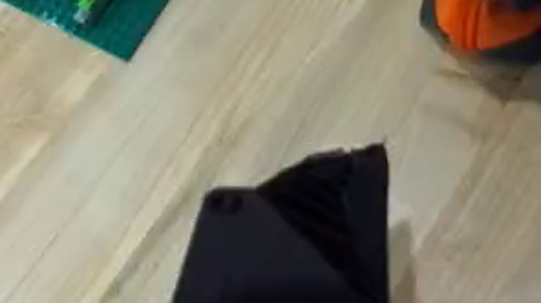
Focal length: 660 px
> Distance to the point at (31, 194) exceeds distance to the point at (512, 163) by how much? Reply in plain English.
The point at (31, 194) is more remote from the camera than the point at (512, 163) by 8.1 cm.
